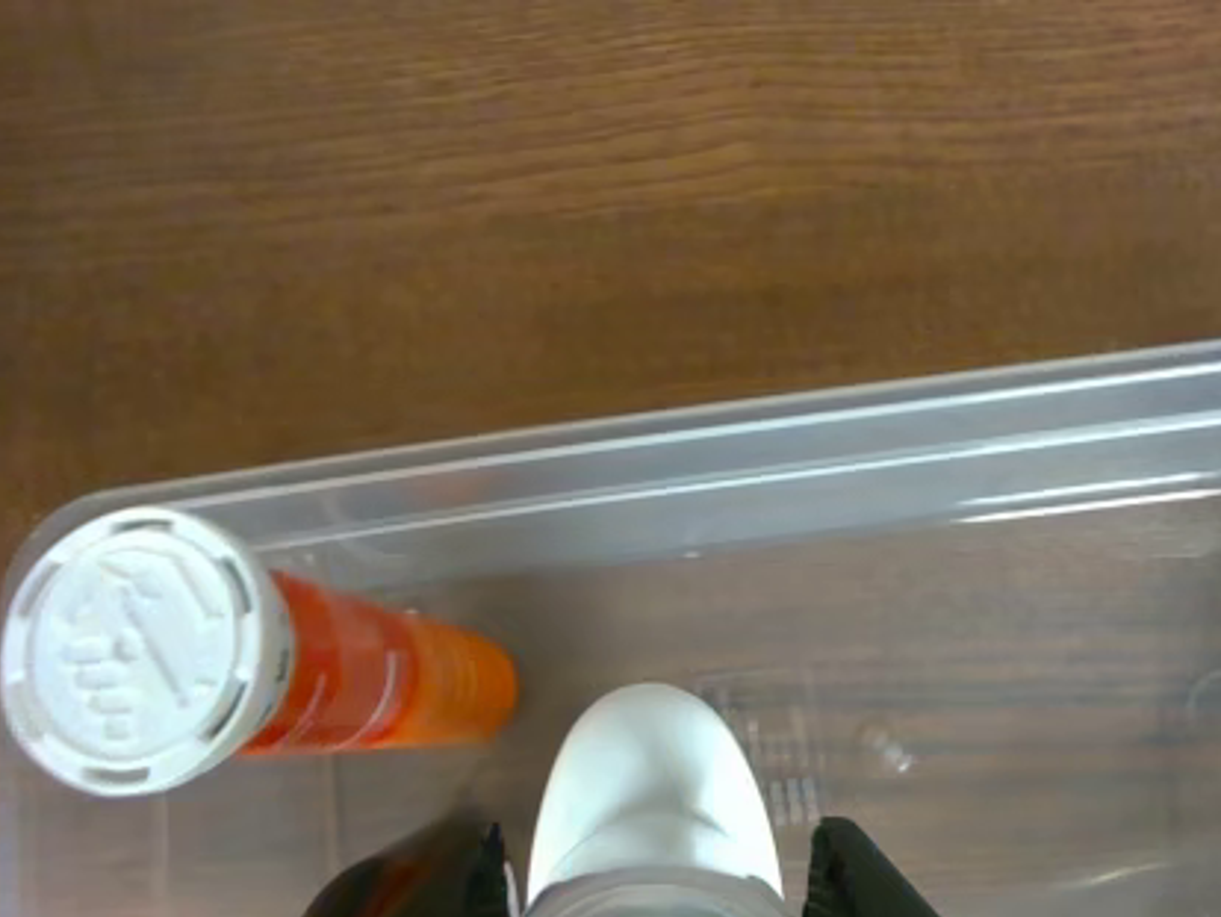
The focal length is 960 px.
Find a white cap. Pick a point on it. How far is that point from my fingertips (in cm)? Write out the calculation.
Where the fingertips would meet: pixel (659, 871), depth ≈ 9.5 cm
White cap: pixel (145, 647), depth ≈ 11.2 cm
Forward = object depth - fingertip depth = 11.2 - 9.5 = 1.7 cm
Right of the fingertips ≈ -6.1 cm
Down from the fingertips ≈ -2.0 cm
Straight-line distance = √(forward² + right² + down²) = √(1.7² + (-6.1)² + (-2.0)²) = 6.6 cm
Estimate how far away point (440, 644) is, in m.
0.191
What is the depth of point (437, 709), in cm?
18.6
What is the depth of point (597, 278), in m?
0.269
